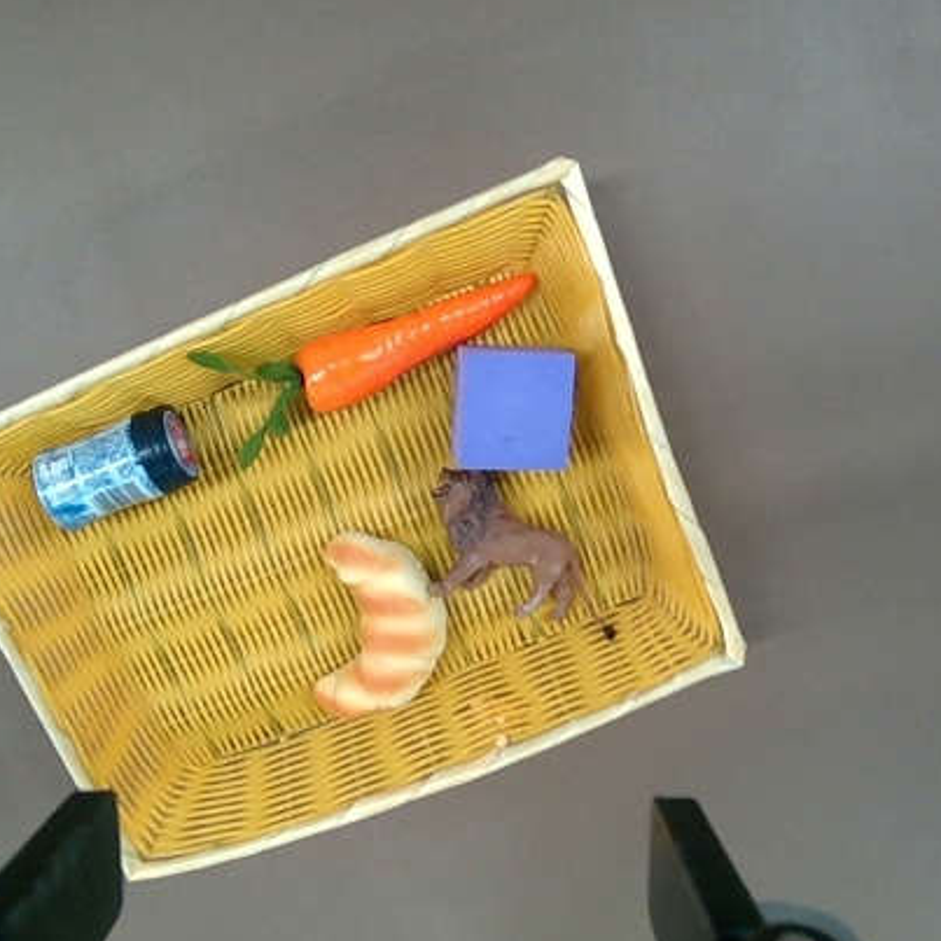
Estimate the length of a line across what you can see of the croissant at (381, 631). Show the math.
Real size: about 10.2 cm
Opposite edges: (376, 711), (388, 543)
Size in the image = sqrt((388 - 376)^2 + (711 - 543)^2) = 168 px
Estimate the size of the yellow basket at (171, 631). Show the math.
Real size: about 38.1 cm
Opposite edges: (24, 688), (654, 410)
Size in the image = sqrt((654 - 24)^2 + (688 - 410)^2) = 689 px
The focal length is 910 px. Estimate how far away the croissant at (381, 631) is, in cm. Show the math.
Distance = focal length * real size / size in the image = 910 * 10.2 / 168 = 55.2 cm
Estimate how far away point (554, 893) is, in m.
0.600
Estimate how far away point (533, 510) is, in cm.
54.6
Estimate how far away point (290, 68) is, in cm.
50.0
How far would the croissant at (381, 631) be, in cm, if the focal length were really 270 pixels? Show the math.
Distance = focal length * real size / size in the image = 270 * 10.2 / 168 = 16.4 cm
